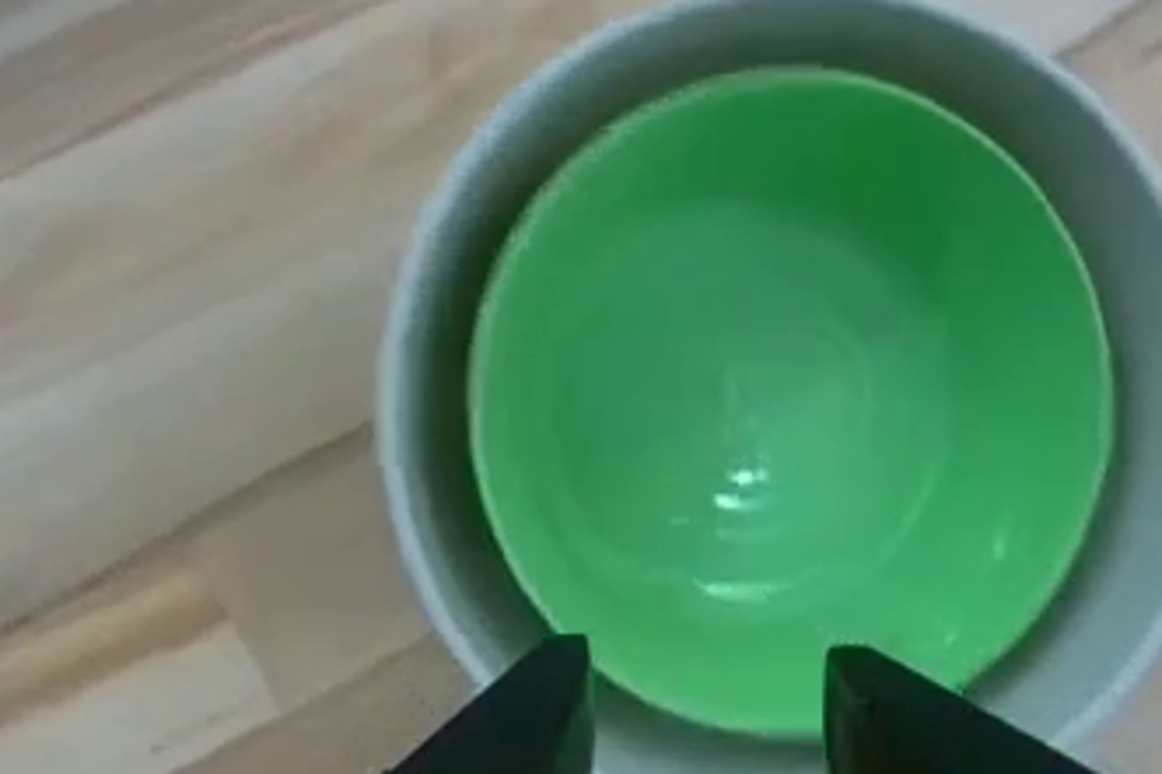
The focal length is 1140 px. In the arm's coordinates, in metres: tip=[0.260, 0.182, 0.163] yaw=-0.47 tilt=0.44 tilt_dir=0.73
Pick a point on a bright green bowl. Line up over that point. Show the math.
Bright green bowl: pixel (792, 376)
Spot straight below the gripper: (566, 625)
Gap right in the image ≈ 0.053 m
Gap up in the image ≈ 0.054 m
Image right, in the arm's axes = (cos(yaw), sin(yaw)) = (cos(-0.47), sin(-0.47)) = (0.892, -0.453)
Image up, in the arm's axes = (-sin(yaw), cos(yaw)) = (0.453, 0.892)
Move = gap right × image right + gap up × image up = 0.053 × (0.892, -0.453) + 0.054 × (0.453, 0.892) = (0.072, 0.024) m
New position = tip + move = (0.260, 0.182) + (0.072, 0.024) = (0.332, 0.206) m
Length of the move = √(0.072² + 0.024²) = 0.076 m
Lined up before the move (within 0.02 m)? 0.076 ≥ 0.02, so no
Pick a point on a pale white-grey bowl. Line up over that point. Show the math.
Pale white-grey bowl: pixel (1153, 565)
Spot straight below the gripper: (566, 625)
Gap right in the image ≈ 0.105 m
Gap up in the image ≈ 0.012 m
Image right, in the arm's axes = (cos(yaw), sin(yaw)) = (cos(-0.47), sin(-0.47)) = (0.892, -0.453)
Image up, in the arm's axes = (-sin(yaw), cos(yaw)) = (0.453, 0.892)
Move = gap right × image right + gap up × image up = 0.105 × (0.892, -0.453) + 0.012 × (0.453, 0.892) = (0.099, -0.037) m
New position = tip + move = (0.260, 0.182) + (0.099, -0.037) = (0.359, 0.145) m
Length of the move = √(0.099² + (-0.037)²) = 0.106 m
Lined up before the move (within 0.02 m)? 0.106 ≥ 0.02, so no
